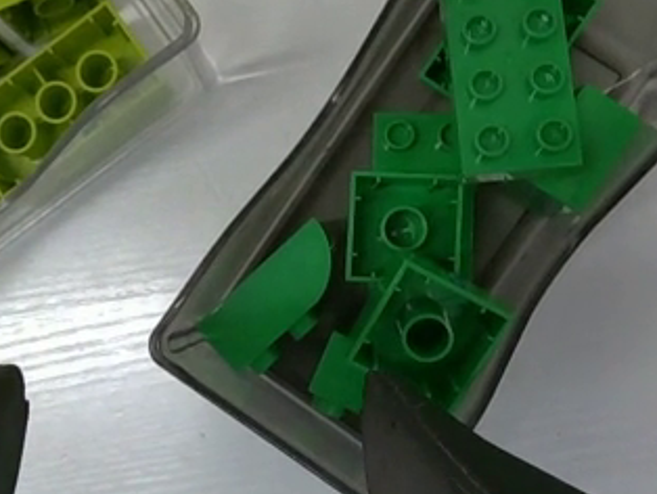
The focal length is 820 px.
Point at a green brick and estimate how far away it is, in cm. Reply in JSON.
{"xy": [427, 327], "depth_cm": 21.6}
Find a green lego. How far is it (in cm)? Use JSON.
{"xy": [270, 306], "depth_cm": 23.7}
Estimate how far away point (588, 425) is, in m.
0.259
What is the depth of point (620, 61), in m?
0.256
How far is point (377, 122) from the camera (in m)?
0.255
